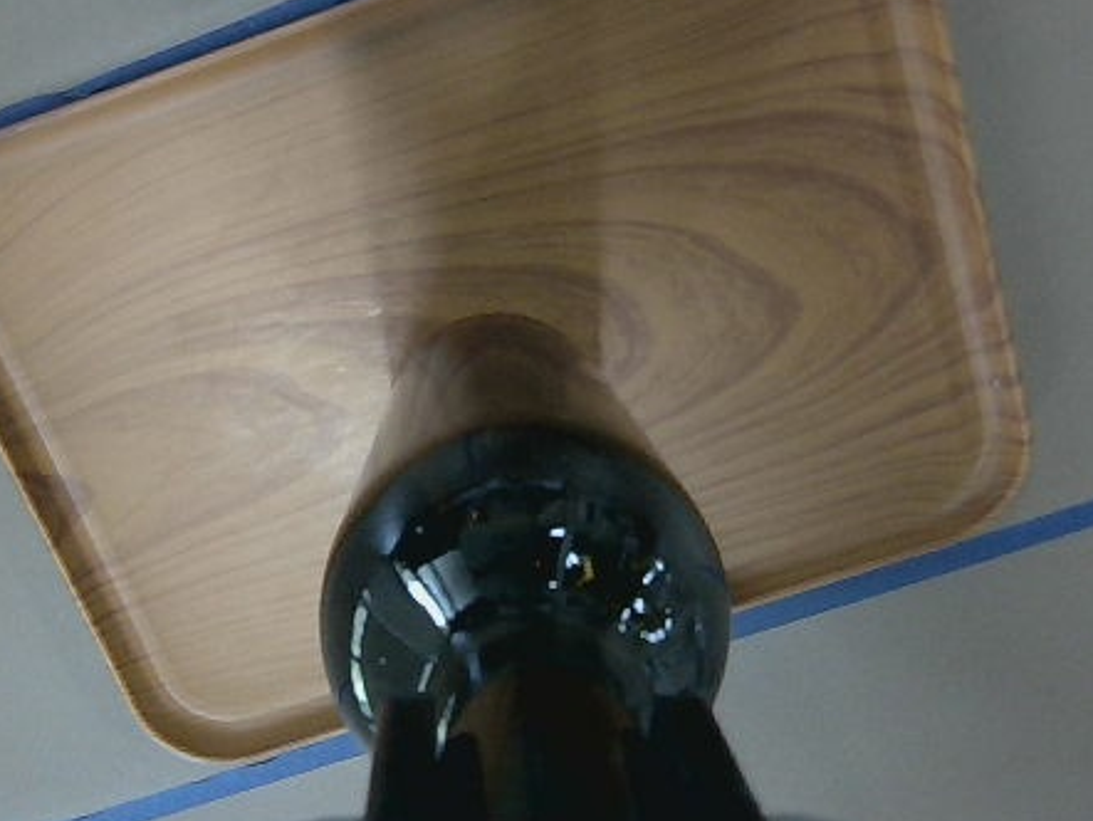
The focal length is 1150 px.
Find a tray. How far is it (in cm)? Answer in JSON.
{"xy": [659, 127], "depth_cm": 34.3}
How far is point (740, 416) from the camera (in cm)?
37.3
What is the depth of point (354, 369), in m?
0.36
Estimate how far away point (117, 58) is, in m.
0.34
